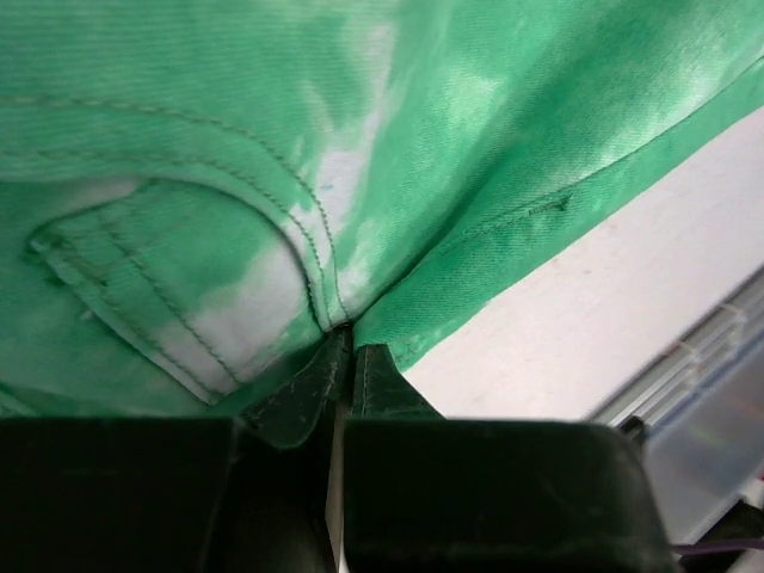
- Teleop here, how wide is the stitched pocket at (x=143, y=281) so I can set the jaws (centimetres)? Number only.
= 4.6
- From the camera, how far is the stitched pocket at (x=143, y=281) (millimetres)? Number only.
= 113
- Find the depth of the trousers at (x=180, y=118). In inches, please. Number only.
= 3.9
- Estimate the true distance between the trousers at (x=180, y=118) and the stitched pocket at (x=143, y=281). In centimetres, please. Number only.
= 4.0
